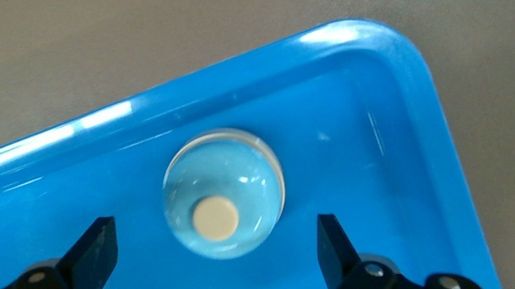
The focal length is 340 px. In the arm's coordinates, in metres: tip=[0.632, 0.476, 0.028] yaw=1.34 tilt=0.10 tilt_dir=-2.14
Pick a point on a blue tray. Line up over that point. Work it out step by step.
Blue tray: pixel (369, 34)
Going straight down, the gripper lands at: (216, 221)
Offset right in the image ≈ 0.069 m
Offset up in the image ≈ 0.088 m
Image right, in the arm's axes = (cos(yaw), sin(yaw)) = (cos(1.34), sin(1.34)) = (0.229, 0.973)
Image up, in the arm's axes = (-sin(yaw), cos(yaw)) = (-0.973, 0.229)
Move = offset right * image right + offset up * image up = 0.069 * (0.229, 0.973) + 0.088 * (-0.973, 0.229) = (-0.070, 0.087) m
Target = tip + move = (0.632, 0.476) + (-0.070, 0.087) = (0.562, 0.563) m
Length of the move = sqrt((-0.070)^2 + 0.087^2) = 0.112 m
Lined up before moving (within 0.02 m)? 0.112 >= 0.02, so no
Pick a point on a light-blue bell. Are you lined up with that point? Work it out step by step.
Light-blue bell: pixel (223, 193)
Going straight down, the gripper lands at: (216, 221)
Offset right in the image ≈ 0.005 m
Offset up in the image ≈ 0.019 m
Image right, in the arm's axes = (cos(yaw), sin(yaw)) = (cos(1.34), sin(1.34)) = (0.229, 0.973)
Image up, in the arm's axes = (-sin(yaw), cos(yaw)) = (-0.973, 0.229)
Move = offset right * image right + offset up * image up = 0.005 * (0.229, 0.973) + 0.019 * (-0.973, 0.229) = (-0.017, 0.009) m
Target = tip + move = (0.632, 0.476) + (-0.017, 0.009) = (0.615, 0.485) m
Length of the move = sqrt((-0.017)^2 + 0.009^2) = 0.019 m
Lined up (within 0.02 m)? 0.019 < 0.02, so yes
